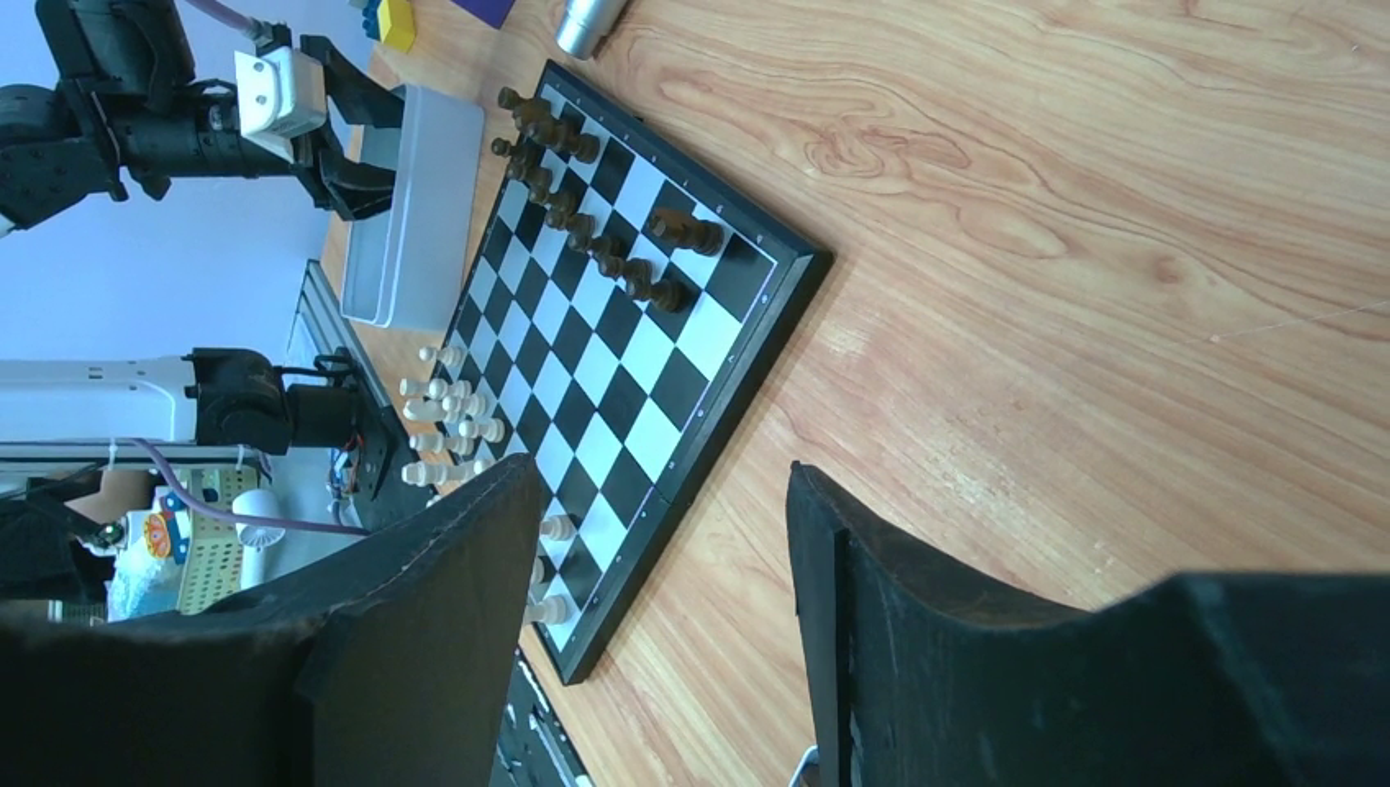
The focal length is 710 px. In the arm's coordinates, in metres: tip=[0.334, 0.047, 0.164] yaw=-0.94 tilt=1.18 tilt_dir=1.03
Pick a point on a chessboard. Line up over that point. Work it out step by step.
Chessboard: at (620, 377)
Spot straight below the gripper: (964, 479)
Error right in the picture ≈ -0.182 m
Error up in the picture ≈ 0.058 m
Picture right, in the arm's axes = (cos(yaw), sin(yaw)) = (cos(-0.94), sin(-0.94)) = (0.590, -0.808)
Picture up, in the arm's axes = (-sin(yaw), cos(yaw)) = (0.808, 0.590)
Move = error right * picture right + error up * picture up = -0.182 * (0.590, -0.808) + 0.058 * (0.808, 0.590) = (-0.061, 0.181) m
Target = tip + move = (0.334, 0.047) + (-0.061, 0.181) = (0.273, 0.228) m
Length of the move = sqrt((-0.061)^2 + 0.181^2) = 0.191 m
Already lined up (within 0.02 m)? 0.191 >= 0.02, so no
